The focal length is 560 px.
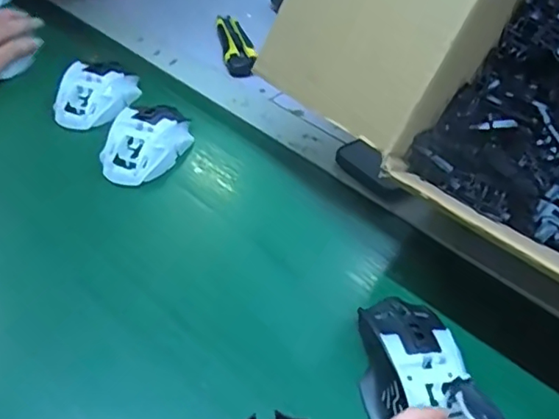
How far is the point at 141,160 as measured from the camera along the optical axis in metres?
0.53

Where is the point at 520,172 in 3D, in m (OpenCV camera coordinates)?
(0.158, -0.024, 0.368)

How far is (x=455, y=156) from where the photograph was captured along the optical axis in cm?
39.3

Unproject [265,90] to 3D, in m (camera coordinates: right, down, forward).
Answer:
(-0.017, -0.142, 0.670)

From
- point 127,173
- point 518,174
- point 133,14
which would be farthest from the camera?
point 133,14

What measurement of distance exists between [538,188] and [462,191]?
49 millimetres

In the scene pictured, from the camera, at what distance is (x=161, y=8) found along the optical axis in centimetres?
81.3

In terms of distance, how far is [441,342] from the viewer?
1.268ft

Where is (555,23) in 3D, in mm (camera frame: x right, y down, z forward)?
(202, -136, 410)

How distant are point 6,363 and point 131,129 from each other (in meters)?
0.38

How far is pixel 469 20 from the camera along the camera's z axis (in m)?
0.37

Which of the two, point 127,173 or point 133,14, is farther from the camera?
point 133,14

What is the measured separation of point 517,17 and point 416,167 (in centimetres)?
14.2

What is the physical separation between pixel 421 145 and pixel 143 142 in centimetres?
26.2

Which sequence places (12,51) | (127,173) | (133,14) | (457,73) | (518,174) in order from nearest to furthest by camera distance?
1. (518,174)
2. (457,73)
3. (127,173)
4. (12,51)
5. (133,14)

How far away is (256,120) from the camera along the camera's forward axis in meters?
0.62

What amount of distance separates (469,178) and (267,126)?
0.897ft

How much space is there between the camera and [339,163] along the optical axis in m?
0.56

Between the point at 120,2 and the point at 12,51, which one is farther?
the point at 120,2

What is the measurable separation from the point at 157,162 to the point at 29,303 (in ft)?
1.04

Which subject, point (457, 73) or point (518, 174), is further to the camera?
point (457, 73)

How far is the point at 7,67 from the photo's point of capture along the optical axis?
62.6 centimetres

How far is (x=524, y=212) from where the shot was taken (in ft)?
1.25
